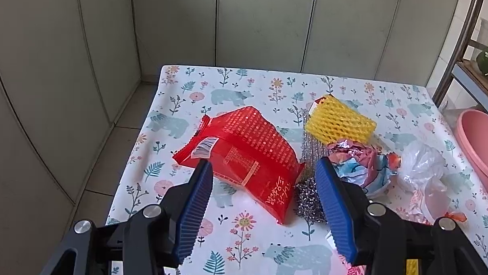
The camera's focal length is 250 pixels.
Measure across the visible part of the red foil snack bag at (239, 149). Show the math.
True size ≈ 11.4 cm
Endpoints: (199, 125), (295, 182)
Apparent size = sqrt((295 - 199)^2 + (182 - 125)^2) = 112 px
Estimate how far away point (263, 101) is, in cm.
38.2
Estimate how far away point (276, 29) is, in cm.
102.9
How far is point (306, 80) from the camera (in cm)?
43.3
